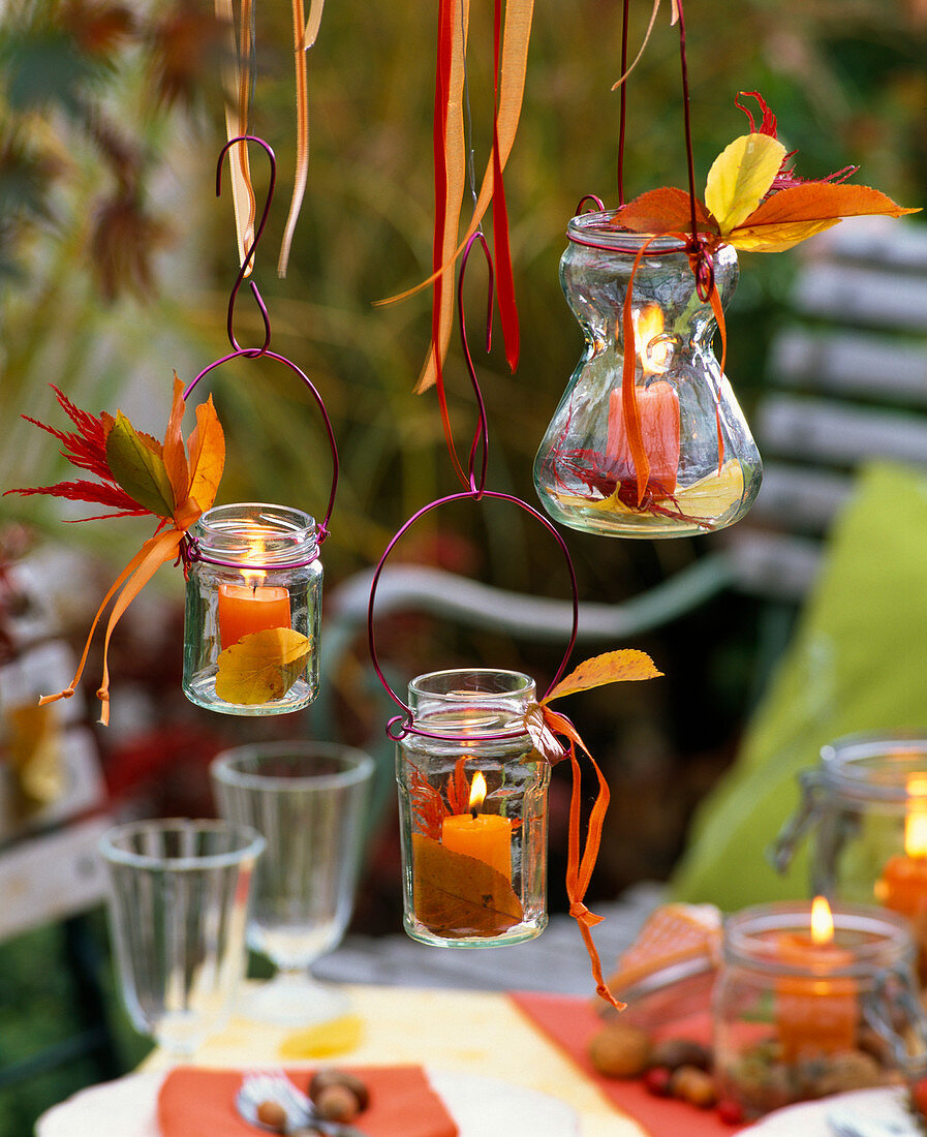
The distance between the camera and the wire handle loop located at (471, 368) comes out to 90.2cm.
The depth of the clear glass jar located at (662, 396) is 92.3cm.
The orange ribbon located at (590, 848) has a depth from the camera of 89.7cm.
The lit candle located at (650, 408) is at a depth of 92.0cm.
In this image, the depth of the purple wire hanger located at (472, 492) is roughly 88.5cm.
